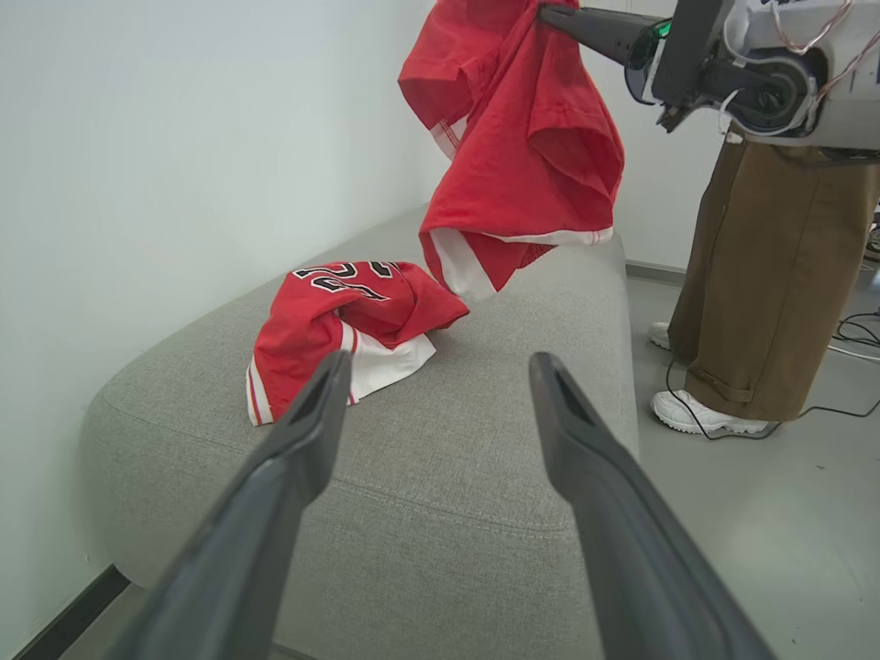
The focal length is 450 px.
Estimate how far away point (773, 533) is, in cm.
73.5
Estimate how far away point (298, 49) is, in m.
0.659
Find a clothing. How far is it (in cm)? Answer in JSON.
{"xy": [361, 308], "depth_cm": 38.2}
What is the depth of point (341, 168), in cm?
83.5
